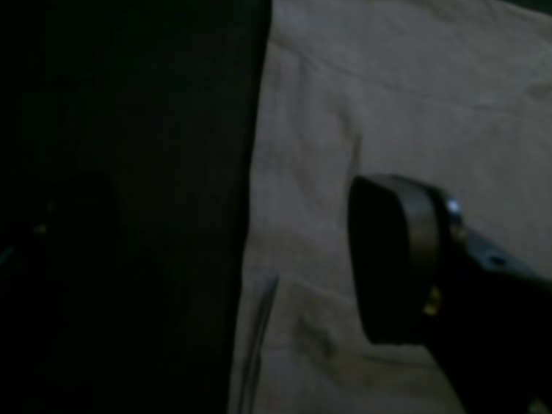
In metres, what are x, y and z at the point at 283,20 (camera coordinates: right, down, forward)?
(0.004, -0.111, 0.242)

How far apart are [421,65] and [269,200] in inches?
5.53

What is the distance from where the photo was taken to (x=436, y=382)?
9.77 inches

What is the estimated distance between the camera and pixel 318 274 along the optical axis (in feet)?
0.764

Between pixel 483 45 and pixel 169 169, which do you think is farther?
pixel 483 45

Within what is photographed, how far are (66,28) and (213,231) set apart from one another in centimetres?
13.4

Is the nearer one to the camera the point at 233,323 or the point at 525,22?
the point at 233,323

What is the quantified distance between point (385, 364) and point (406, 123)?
0.490 feet

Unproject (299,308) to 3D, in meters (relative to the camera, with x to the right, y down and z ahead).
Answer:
(0.013, 0.058, 0.227)

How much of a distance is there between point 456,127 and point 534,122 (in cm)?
7.1

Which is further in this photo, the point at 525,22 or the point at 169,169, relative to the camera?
the point at 525,22

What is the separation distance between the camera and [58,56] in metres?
0.203

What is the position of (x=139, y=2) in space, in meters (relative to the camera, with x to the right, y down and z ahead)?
(-0.076, -0.113, 0.218)

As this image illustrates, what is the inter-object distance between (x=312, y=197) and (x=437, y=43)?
141 millimetres

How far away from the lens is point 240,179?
0.225m

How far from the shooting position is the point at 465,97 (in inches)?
11.23

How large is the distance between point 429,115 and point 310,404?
0.195 m

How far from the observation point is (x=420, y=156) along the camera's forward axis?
26.5 centimetres

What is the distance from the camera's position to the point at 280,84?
0.237 metres

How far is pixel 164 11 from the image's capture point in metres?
0.221

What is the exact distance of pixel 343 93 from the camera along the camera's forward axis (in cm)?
25.0
